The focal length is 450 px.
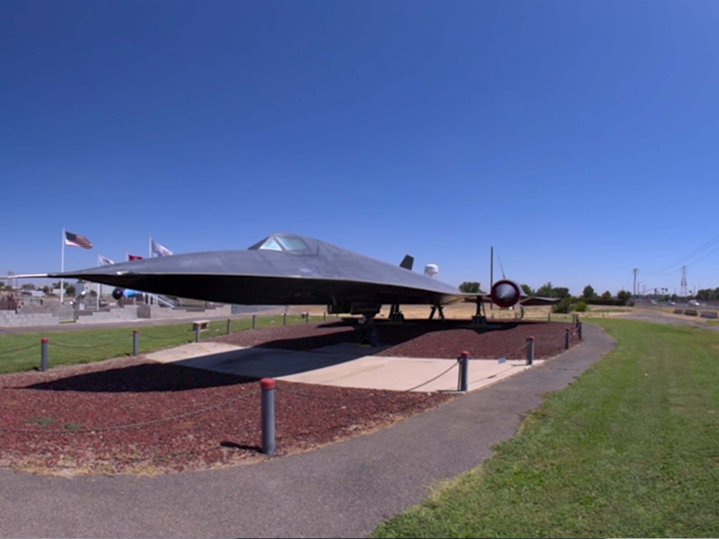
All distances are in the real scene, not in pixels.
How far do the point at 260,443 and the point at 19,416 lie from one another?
4.10m

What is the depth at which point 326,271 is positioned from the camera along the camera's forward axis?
1123 cm

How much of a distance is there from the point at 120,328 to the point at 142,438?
17250 millimetres

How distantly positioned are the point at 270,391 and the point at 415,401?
3.27 metres

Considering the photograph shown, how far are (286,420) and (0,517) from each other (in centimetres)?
335

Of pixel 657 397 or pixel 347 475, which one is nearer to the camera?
pixel 347 475

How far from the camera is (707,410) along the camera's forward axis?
20.1 feet

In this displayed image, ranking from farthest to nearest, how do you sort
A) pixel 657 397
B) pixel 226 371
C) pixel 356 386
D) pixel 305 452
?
pixel 226 371, pixel 356 386, pixel 657 397, pixel 305 452

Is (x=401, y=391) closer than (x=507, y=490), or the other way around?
(x=507, y=490)

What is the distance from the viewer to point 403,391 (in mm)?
8237

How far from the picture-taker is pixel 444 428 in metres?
5.54

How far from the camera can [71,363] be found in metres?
11.7

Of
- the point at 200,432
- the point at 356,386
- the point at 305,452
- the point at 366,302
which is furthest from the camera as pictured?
the point at 366,302

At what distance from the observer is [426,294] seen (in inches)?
684

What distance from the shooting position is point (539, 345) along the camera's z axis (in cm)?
1439

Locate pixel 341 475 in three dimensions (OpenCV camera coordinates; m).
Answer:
(-0.16, 1.87, 4.11)

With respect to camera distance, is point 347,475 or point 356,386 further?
point 356,386

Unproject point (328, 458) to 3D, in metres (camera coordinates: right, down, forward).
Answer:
(-0.31, 1.92, 4.60)

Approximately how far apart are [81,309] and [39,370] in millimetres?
25419

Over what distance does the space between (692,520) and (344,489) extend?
2.56 m

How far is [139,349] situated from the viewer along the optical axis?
567 inches

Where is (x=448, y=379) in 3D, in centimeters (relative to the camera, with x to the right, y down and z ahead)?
(188, 232, 947)

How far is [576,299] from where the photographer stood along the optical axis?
4926 centimetres
